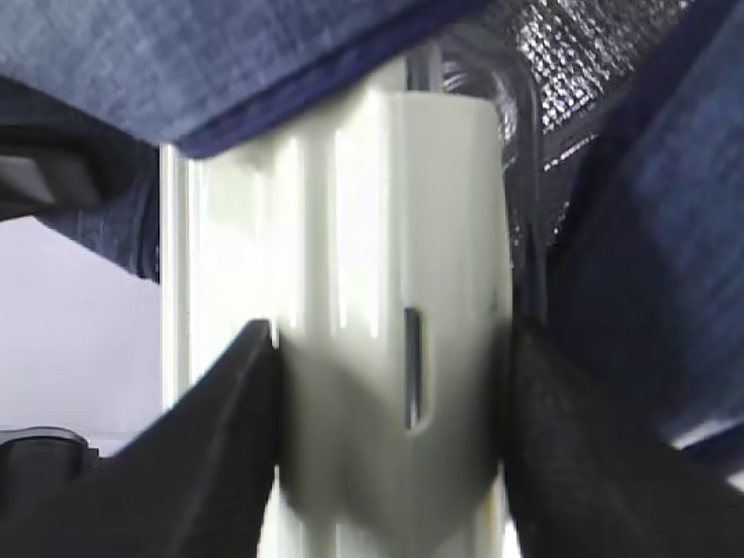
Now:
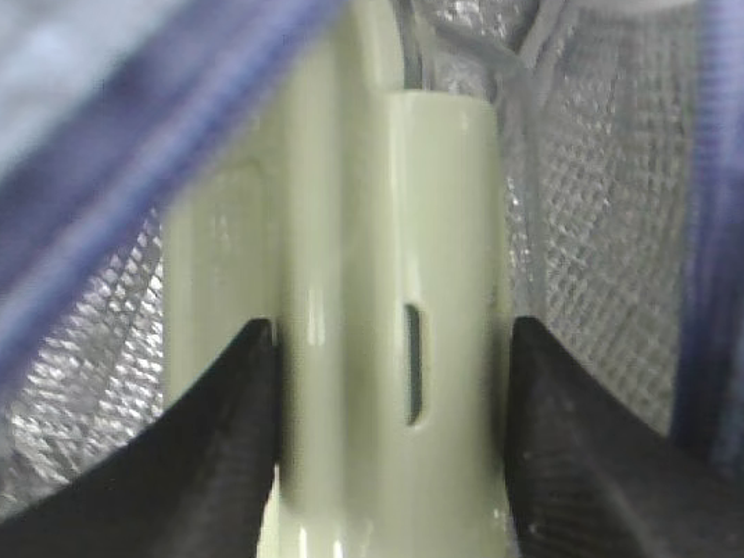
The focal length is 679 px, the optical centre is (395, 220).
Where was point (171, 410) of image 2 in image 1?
on the gripper
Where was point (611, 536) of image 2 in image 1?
on the gripper
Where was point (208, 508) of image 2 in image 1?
on the gripper
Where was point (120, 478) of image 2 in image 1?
on the gripper
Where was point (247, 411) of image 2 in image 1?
on the gripper
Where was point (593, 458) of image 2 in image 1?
on the gripper
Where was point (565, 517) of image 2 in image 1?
on the gripper
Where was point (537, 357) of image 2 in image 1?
on the gripper
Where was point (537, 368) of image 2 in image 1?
on the gripper
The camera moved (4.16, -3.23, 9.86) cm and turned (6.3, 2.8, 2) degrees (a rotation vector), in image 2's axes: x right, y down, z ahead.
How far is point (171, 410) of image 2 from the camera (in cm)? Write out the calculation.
Match in image 1: it moves with the camera, so can't triangulate
Estimated depth ≈ 8.6 cm
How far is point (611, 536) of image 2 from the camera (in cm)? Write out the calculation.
Match in image 1: it moves with the camera, so can't triangulate
Estimated depth ≈ 6.5 cm
